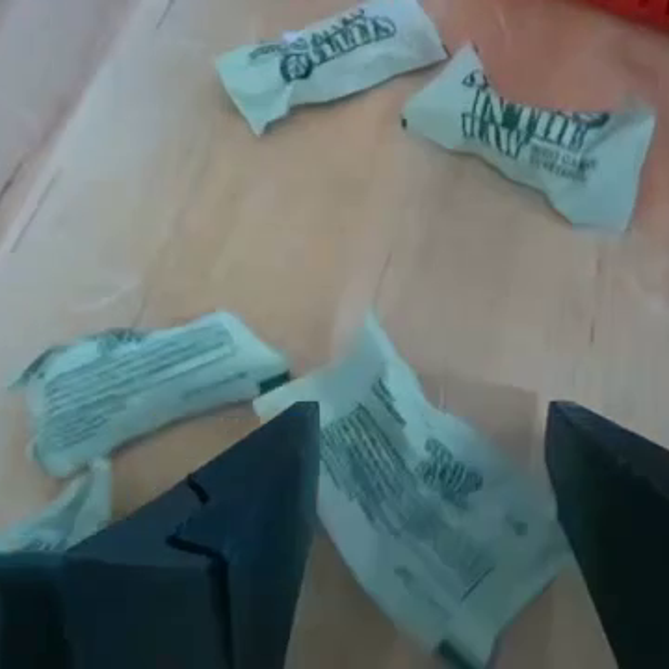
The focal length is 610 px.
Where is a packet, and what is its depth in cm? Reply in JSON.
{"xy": [565, 151], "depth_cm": 12.5}
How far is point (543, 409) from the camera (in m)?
0.114
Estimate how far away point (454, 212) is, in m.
0.135
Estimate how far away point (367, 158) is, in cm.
14.5
